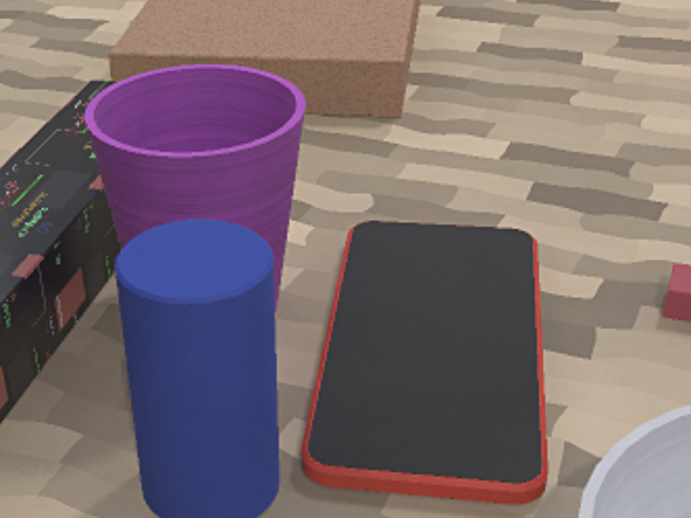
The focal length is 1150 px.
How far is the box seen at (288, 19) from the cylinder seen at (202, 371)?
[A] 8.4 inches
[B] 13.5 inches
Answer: B
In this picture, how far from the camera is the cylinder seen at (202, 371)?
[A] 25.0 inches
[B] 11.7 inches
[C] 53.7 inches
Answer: B
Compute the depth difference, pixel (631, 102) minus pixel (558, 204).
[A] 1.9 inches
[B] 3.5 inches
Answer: B
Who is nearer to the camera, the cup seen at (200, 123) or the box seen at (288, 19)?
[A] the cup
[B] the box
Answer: A
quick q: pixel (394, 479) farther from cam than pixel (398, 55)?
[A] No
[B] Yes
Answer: A
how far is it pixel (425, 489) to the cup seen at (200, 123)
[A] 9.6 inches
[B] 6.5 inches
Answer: B
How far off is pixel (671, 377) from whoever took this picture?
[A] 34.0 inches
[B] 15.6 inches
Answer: B
